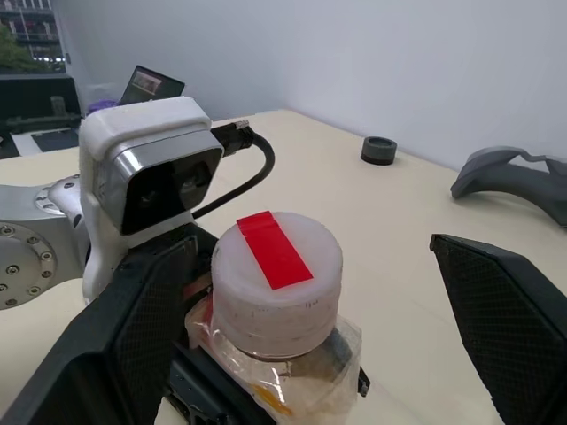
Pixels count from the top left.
Which one is farther, camera-wise: the surface at (229, 251) or the surface at (524, 167)?
Answer: the surface at (524, 167)
Which of these two is further from the camera: the surface at (139, 343), the white cap @ (275, 272)?
Answer: the white cap @ (275, 272)
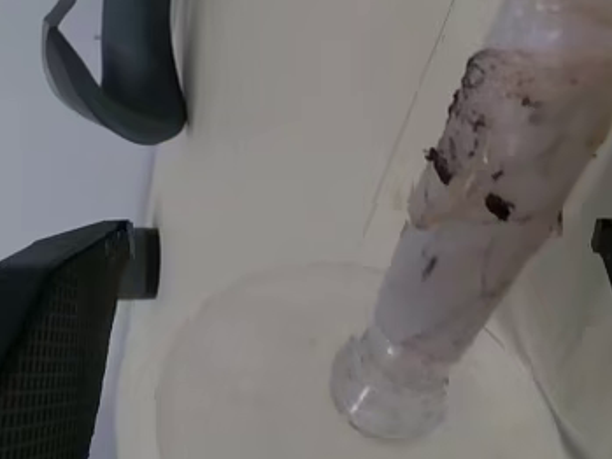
Which one is farther, camera-wise: the surface at (176, 97) or the surface at (28, 296)?
Answer: the surface at (176, 97)
Which of these two is further from the camera: the surface at (556, 174), the surface at (360, 190)?
Answer: the surface at (360, 190)
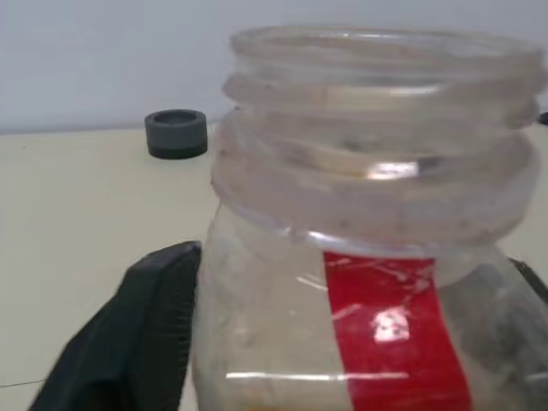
Which one is farther, camera-wise: the surface at (175, 118) or the surface at (74, 353)?
Answer: the surface at (175, 118)
Which of these two is further from the camera: the surface at (188, 126), the surface at (531, 286)?
Answer: the surface at (188, 126)
